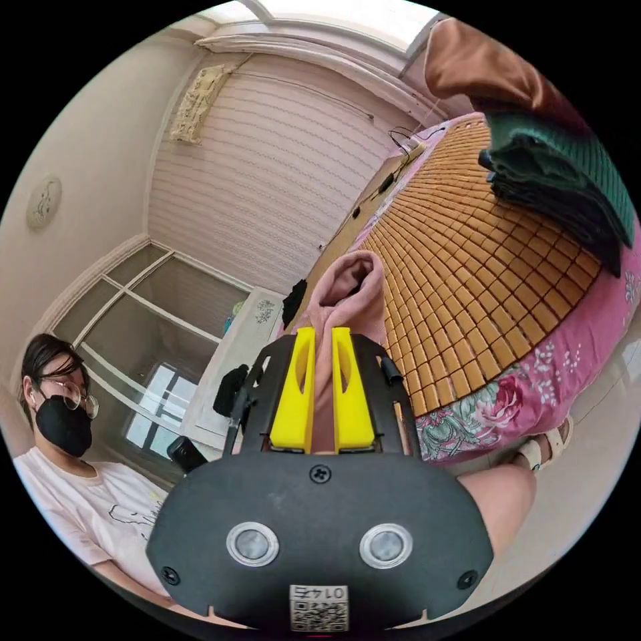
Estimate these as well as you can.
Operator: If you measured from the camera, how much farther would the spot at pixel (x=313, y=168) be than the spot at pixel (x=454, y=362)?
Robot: 1218 millimetres
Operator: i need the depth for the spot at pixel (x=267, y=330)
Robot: 2049 millimetres
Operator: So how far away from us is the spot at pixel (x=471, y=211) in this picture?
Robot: 288 millimetres
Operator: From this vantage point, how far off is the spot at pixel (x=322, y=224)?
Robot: 1863 millimetres
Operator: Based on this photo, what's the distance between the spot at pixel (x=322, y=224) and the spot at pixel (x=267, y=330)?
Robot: 1323 millimetres
